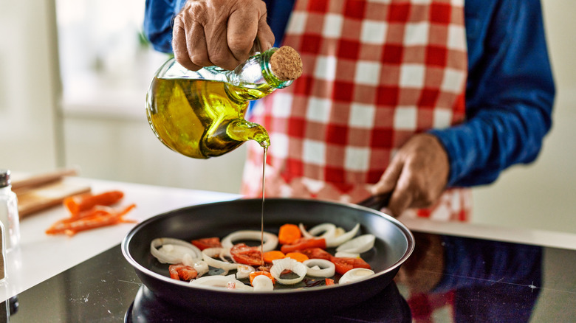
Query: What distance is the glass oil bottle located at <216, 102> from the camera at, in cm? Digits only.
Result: 72.3
